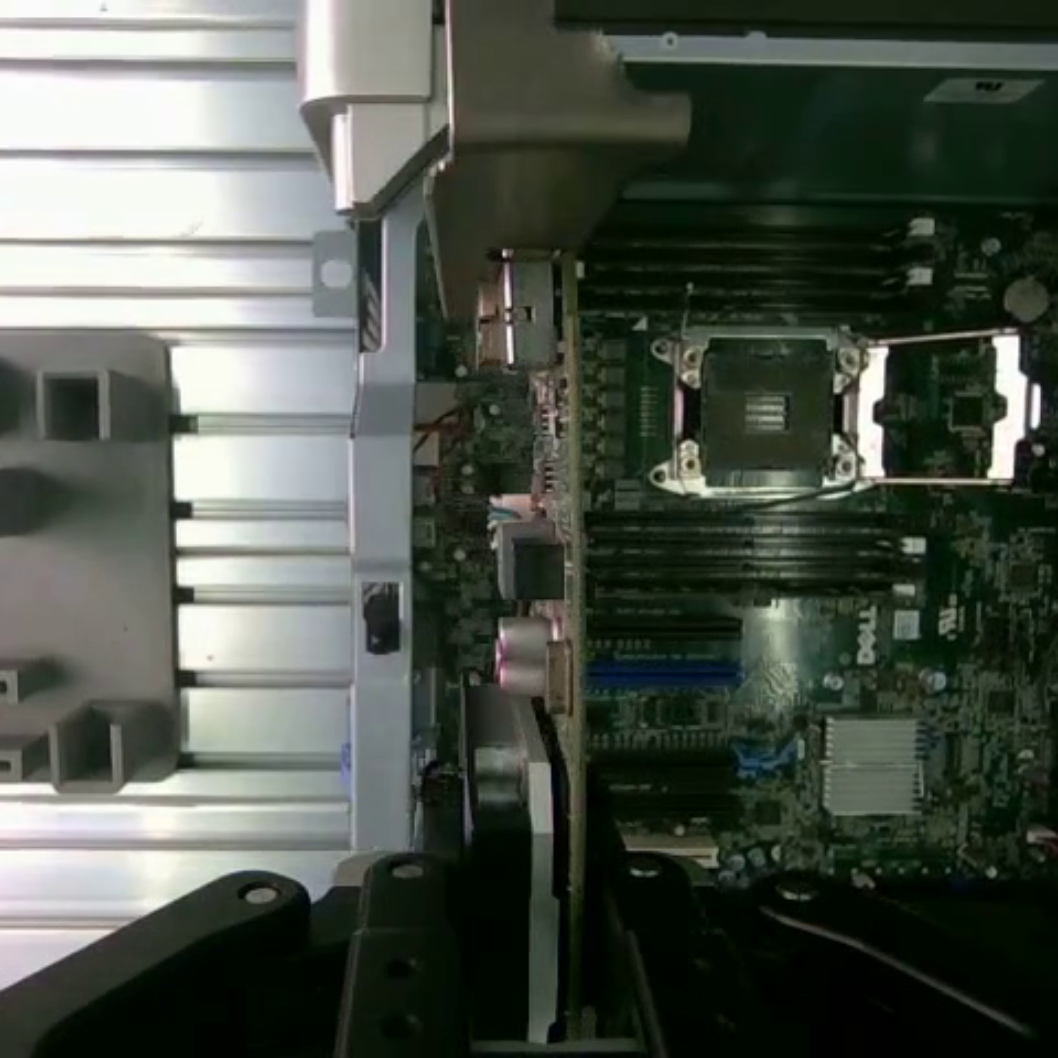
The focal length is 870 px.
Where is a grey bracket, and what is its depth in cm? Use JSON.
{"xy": [380, 452], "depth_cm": 23.3}
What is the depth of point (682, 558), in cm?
38.5
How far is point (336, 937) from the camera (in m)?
0.10
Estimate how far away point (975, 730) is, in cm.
39.3
